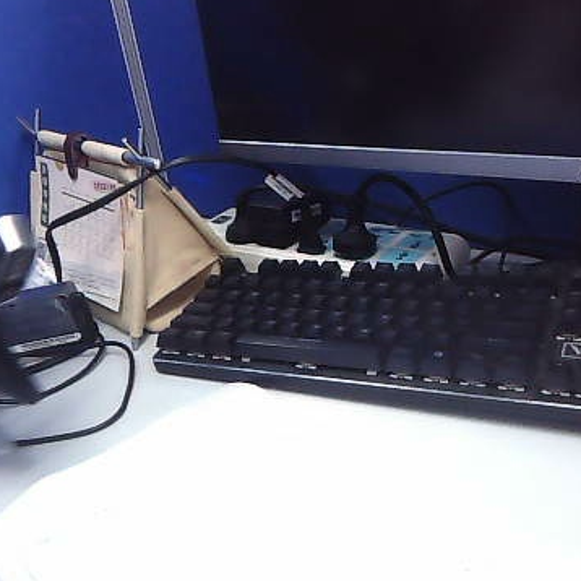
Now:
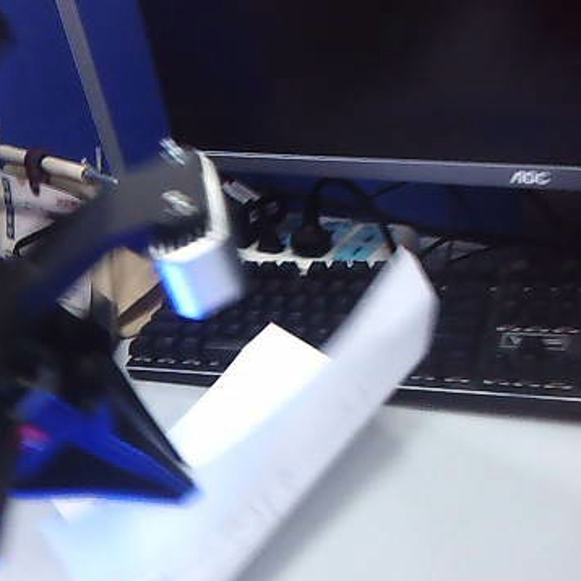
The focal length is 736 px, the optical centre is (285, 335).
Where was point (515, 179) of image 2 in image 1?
out of view
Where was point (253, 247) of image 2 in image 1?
[293, 248]
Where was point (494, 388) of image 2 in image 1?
[552, 399]
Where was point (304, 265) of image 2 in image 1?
[346, 266]
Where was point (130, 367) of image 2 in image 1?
[157, 360]
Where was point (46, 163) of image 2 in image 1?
[86, 146]
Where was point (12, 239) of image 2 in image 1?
[45, 226]
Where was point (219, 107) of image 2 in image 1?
[270, 94]
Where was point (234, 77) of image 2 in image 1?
[287, 61]
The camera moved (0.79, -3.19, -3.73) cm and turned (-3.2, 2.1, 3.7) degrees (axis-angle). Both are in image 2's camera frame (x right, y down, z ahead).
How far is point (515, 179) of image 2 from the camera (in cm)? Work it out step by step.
In image 1: out of view, so can't triangulate
Depth by eye ≈ 50.0 cm
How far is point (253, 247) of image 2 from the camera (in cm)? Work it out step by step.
In image 1: (293, 248)
Lens distortion: small
Without the rotation = (293, 248) rotated by (3.2, -2.1, -3.7) degrees = (259, 207)
Shift in y = 207 - 247 = -40 px
Pixels from centre = 207 - 335 = -128 px
Depth = (focal length × move down - pixels from centre × move ahead) / shift = (736 × (-3.19) - (-128) × (-3.73)) / (-40) = (-2347.84 - 477.44) / (-40) = -2825.28 / (-40) = 70.6 cm
